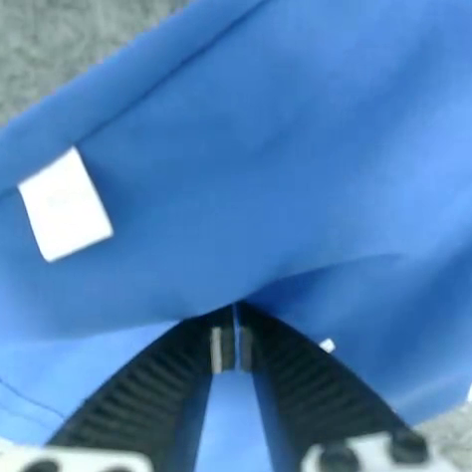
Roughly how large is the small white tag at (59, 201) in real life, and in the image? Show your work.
Physical size ≈ 2.0 cm
Endpoints: (45, 167), (80, 248)
Size in the image = sqrt((80 - 45)^2 + (248 - 167)^2) = 88 px
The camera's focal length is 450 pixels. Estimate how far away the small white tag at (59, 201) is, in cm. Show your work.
Distance = focal length * physical size / size in the image = 450 * 2.0 / 88 = 10.2 cm
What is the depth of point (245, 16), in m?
0.087
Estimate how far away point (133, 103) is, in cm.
9.3
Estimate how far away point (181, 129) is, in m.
0.096
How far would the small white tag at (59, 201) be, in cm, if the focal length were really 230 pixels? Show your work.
Distance = focal length * physical size / size in the image = 230 * 2.0 / 88 = 5.2 cm
